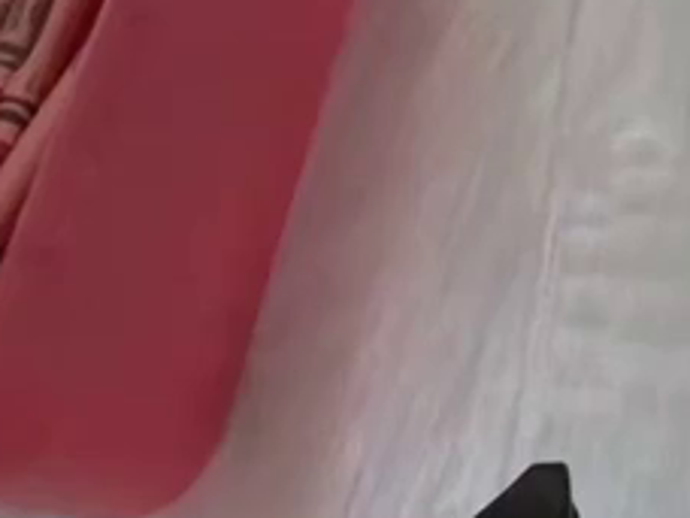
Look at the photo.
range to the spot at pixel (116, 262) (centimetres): 15.7
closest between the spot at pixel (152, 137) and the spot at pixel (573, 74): spot at pixel (152, 137)
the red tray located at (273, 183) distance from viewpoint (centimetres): 20.2
